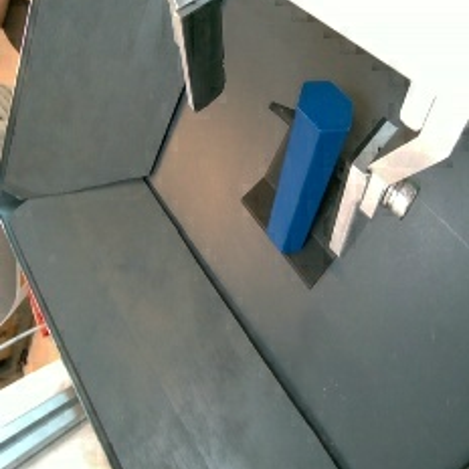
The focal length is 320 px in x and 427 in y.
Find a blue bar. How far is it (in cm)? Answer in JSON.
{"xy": [322, 124], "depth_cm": 25.0}
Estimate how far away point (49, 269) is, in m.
0.48
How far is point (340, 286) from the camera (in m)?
0.38
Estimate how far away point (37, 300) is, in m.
0.46
